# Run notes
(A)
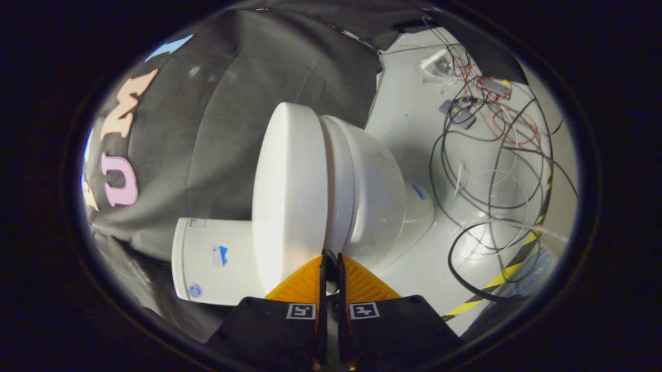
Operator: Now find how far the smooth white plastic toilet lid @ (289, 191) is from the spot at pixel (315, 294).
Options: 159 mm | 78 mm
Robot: 78 mm
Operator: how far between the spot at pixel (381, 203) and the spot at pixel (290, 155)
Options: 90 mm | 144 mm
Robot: 90 mm
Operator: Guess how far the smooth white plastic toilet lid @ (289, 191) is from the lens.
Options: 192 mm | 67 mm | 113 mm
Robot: 113 mm
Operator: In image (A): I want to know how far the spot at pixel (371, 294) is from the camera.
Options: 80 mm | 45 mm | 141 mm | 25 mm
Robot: 80 mm
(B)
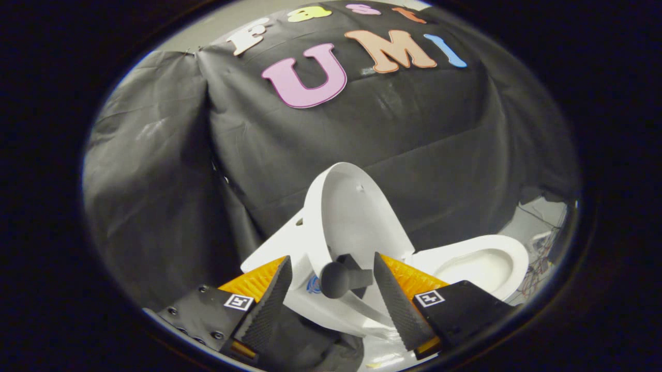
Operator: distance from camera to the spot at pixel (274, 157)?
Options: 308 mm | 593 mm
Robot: 593 mm
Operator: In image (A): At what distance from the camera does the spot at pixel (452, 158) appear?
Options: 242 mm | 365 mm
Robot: 365 mm
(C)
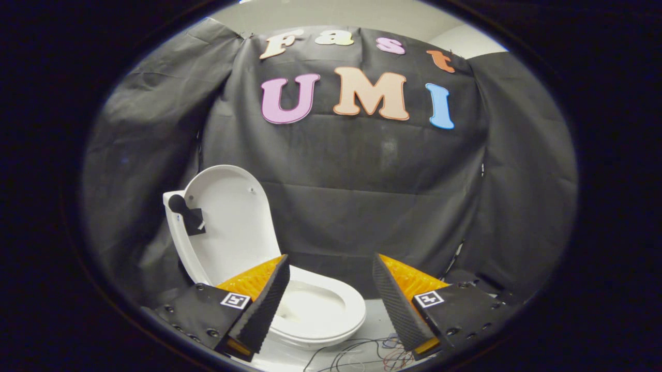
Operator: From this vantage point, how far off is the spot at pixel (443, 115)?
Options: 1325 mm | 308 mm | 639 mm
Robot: 639 mm
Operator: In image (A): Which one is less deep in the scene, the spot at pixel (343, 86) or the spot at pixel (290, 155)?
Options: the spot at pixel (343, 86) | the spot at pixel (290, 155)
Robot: the spot at pixel (290, 155)
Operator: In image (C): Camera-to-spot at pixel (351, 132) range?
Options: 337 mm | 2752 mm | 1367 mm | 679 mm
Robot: 679 mm
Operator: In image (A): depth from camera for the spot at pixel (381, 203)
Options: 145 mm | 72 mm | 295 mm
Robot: 145 mm
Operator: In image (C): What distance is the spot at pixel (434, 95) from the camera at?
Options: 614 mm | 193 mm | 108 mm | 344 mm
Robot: 614 mm
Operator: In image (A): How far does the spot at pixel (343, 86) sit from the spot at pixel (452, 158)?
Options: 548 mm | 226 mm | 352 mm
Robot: 548 mm
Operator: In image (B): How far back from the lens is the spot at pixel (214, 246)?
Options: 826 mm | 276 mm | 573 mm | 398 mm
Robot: 398 mm
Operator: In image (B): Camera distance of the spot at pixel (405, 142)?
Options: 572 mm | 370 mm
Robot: 572 mm
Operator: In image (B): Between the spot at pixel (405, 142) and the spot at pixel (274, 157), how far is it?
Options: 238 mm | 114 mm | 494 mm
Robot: 494 mm
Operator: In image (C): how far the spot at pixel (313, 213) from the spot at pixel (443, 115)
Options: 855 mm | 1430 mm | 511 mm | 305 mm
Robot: 855 mm
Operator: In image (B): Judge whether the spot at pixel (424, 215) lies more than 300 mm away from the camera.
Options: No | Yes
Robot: Yes
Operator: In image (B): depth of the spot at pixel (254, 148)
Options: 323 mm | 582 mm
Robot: 582 mm
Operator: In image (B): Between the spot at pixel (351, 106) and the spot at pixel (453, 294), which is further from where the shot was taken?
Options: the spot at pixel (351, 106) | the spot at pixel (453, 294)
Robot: the spot at pixel (351, 106)
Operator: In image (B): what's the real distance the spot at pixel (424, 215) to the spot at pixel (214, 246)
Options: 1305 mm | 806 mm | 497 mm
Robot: 806 mm
